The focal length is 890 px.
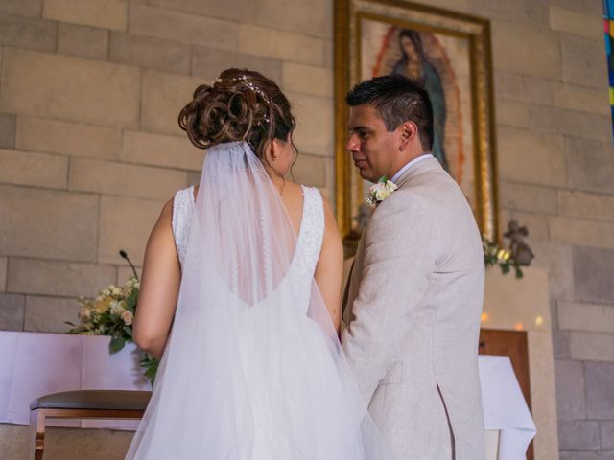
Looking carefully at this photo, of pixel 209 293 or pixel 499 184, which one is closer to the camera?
pixel 209 293

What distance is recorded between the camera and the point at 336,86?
280 inches

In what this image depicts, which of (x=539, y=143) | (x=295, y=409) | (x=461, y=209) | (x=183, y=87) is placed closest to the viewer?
(x=295, y=409)

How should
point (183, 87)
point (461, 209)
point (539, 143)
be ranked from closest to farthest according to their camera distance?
point (461, 209)
point (183, 87)
point (539, 143)

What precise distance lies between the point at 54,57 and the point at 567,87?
458cm

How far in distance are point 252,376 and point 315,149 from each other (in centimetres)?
463

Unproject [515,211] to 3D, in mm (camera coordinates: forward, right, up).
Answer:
(7594, 1784, 160)

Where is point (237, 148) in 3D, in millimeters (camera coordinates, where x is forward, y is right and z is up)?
(2727, -214, 252)

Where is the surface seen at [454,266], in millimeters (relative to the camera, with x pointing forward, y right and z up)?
(2801, 464, -116)

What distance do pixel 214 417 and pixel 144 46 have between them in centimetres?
464

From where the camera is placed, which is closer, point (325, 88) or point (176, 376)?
point (176, 376)

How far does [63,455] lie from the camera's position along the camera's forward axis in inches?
157

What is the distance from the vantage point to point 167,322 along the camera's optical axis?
8.68ft

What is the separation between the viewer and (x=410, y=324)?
2672 mm

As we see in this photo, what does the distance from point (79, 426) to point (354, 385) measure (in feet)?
6.33

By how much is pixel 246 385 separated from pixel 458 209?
94cm

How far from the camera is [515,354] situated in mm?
6547

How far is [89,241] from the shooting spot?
20.0 ft

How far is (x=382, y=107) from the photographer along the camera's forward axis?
10.3 feet

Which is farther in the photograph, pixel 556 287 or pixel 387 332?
pixel 556 287

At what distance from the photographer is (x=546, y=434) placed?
250 inches

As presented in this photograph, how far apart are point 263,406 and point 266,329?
0.23m

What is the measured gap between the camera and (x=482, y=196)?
7.37 m
